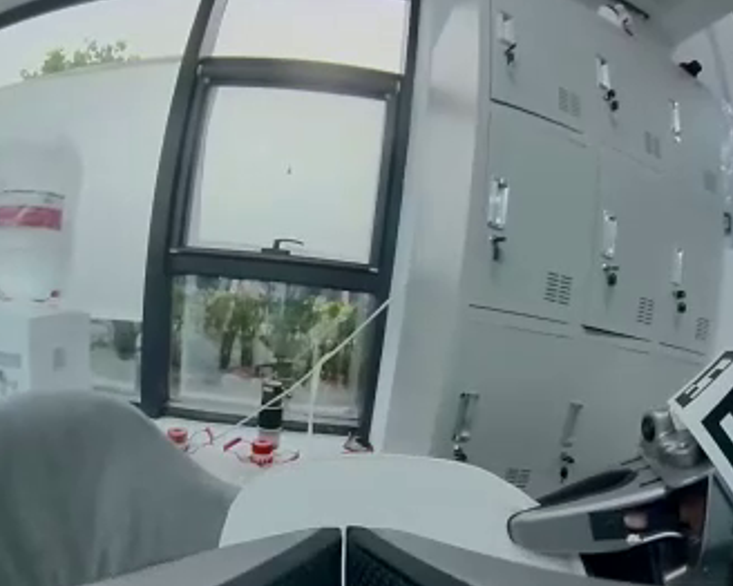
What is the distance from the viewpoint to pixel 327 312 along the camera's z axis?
1458 mm

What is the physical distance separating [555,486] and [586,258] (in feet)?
1.876

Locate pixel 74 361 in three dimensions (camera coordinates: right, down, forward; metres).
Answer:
(-0.896, 0.173, 0.816)

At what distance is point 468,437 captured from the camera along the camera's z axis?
2.256ft

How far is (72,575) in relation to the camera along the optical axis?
23.9 cm

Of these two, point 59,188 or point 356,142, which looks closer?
point 59,188

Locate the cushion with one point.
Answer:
[367,493]

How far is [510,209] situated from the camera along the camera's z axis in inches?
28.18

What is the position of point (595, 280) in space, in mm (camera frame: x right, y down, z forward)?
(546, -47, 743)

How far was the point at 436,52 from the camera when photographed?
1.106 m

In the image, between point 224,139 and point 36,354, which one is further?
point 224,139

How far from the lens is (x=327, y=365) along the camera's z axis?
1458 millimetres

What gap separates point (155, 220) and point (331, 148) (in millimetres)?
786

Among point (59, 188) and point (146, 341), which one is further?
point (146, 341)

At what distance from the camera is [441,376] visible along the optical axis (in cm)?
70.4

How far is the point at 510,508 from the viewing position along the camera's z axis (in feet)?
0.668

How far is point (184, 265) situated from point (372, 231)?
0.796m

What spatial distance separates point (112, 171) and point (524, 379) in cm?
178.0
